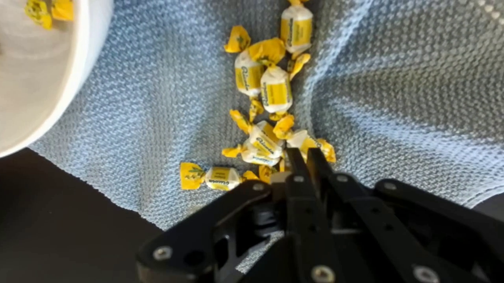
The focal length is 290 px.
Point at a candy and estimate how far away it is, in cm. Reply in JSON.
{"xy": [221, 178], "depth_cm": 20.2}
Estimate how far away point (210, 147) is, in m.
0.206
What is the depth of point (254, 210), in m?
0.115
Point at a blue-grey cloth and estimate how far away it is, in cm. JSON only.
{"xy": [398, 85], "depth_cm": 17.8}
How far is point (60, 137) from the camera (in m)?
0.205
